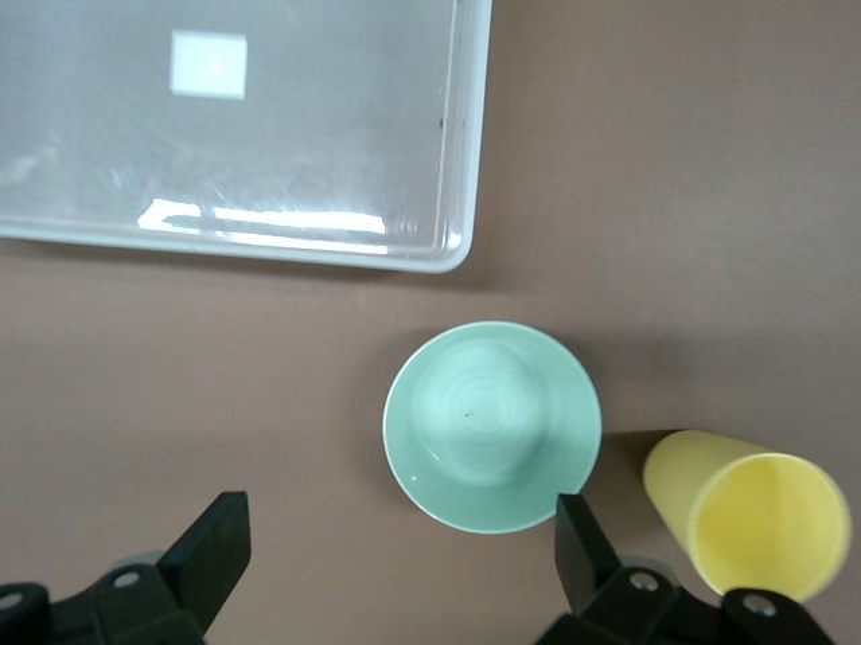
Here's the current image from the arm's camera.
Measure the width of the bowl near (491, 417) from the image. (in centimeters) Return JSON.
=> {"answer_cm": 12.1}
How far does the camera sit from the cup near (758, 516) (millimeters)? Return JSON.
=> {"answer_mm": 297}
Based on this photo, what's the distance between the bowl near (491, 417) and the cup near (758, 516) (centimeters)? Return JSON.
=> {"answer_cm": 16.2}
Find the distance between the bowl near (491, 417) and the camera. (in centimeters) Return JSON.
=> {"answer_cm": 33.0}
